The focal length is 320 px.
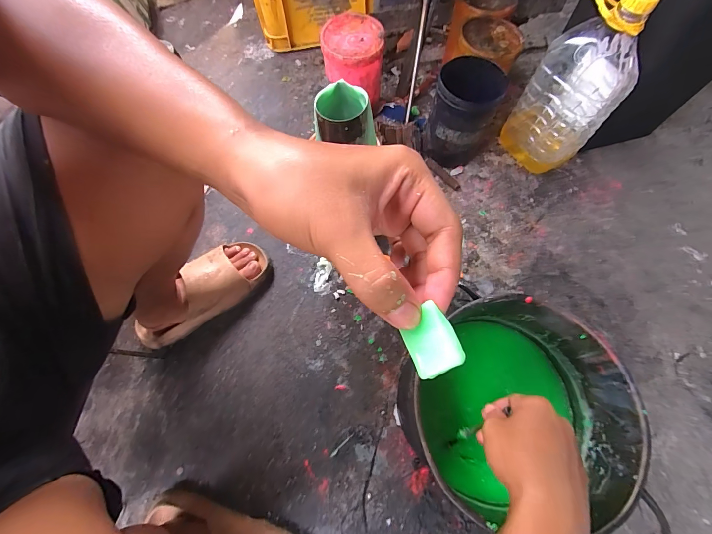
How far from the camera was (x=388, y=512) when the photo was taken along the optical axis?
49.8 centimetres

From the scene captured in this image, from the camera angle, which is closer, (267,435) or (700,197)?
(267,435)

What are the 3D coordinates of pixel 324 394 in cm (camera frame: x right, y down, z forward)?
(-5.7, 22.6, 57.1)

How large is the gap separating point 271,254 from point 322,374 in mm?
265

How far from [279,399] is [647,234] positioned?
2.728ft

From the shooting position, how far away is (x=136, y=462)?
57.8 centimetres

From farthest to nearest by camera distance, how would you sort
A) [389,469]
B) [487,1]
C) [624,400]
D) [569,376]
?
[487,1], [389,469], [569,376], [624,400]

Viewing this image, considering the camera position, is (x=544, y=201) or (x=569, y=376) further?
(x=544, y=201)

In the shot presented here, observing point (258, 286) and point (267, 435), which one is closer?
point (267, 435)

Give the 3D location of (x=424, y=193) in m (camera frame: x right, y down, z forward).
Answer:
(0.036, -0.038, 0.167)

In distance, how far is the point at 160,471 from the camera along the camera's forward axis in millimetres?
565

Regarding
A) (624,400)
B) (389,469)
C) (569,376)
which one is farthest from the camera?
(389,469)

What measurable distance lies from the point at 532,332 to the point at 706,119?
843 millimetres

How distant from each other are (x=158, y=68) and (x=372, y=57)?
55.2 cm

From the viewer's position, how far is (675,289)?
0.641 meters

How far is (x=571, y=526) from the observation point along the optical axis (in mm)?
224

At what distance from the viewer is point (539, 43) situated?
909 mm

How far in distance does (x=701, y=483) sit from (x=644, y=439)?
0.322 m

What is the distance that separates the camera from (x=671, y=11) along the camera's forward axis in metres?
0.533

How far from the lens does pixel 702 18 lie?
52.8 centimetres

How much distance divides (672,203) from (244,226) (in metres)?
0.958

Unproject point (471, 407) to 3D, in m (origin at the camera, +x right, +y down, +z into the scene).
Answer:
(0.170, 0.207, 0.474)

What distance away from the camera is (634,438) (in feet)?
1.192
